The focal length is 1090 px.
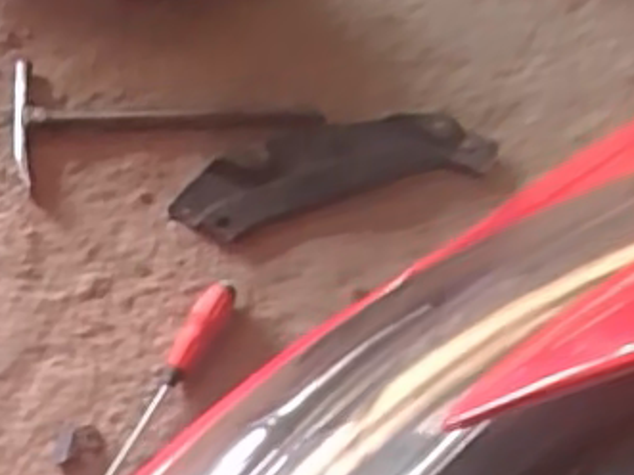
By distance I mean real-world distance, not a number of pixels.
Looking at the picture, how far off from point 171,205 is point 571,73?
1.575 feet

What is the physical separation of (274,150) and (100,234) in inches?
8.00

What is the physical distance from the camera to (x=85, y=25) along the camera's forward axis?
47.95 inches

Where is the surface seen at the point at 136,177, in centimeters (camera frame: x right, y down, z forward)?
(-19.0, -6.3, 113.6)

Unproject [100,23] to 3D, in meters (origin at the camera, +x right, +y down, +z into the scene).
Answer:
(-0.248, -0.246, 1.224)

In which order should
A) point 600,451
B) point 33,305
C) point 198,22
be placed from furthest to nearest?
point 198,22
point 33,305
point 600,451

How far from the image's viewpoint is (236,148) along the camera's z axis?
114.6cm

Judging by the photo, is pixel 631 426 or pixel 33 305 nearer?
pixel 631 426

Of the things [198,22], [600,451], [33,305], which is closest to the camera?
[600,451]

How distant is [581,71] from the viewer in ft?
4.14

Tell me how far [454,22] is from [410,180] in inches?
8.68

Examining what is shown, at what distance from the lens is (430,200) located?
1.14 m

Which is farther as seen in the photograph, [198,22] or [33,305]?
[198,22]

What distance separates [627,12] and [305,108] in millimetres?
390

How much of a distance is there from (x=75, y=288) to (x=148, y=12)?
350 millimetres

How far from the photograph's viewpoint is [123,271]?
42.87 inches

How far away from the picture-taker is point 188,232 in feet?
3.64

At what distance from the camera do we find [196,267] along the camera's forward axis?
109.6 centimetres

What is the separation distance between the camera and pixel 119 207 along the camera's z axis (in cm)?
112.3

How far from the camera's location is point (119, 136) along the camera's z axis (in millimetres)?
1148

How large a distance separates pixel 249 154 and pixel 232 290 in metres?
0.15

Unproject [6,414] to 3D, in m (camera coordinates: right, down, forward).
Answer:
(-0.293, 0.169, 1.012)

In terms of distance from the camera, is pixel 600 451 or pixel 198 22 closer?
pixel 600 451
